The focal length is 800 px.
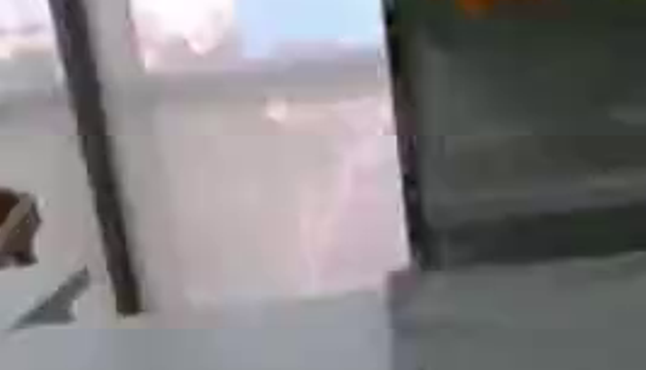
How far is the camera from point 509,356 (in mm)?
499

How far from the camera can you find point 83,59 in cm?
184.9

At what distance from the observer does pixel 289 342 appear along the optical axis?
58.7cm

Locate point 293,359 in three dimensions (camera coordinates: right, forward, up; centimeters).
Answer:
(-1.9, 55.5, -12.2)

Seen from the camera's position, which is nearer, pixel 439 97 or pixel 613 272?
pixel 613 272

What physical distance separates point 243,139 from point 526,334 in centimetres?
136.0

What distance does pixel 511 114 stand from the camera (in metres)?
1.542

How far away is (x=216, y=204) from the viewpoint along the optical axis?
6.168 ft

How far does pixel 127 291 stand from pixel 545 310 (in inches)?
59.78

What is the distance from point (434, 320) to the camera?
1.899ft

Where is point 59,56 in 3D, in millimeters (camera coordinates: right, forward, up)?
(-571, 1855, 277)

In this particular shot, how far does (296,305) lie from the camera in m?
0.661

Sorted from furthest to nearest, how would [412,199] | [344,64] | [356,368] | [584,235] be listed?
[344,64] > [584,235] > [412,199] > [356,368]

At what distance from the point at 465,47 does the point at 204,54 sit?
603 millimetres

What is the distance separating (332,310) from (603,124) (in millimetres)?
1066

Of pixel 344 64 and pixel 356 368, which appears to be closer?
pixel 356 368

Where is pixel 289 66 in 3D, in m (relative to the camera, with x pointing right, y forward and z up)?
(-0.068, 1.786, 0.255)

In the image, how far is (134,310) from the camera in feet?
6.397

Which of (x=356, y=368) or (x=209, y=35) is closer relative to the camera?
(x=356, y=368)

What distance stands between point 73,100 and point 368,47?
0.666 meters

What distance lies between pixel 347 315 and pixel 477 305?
0.102 m

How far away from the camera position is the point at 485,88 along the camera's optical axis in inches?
60.47

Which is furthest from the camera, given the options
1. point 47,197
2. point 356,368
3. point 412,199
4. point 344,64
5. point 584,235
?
point 47,197
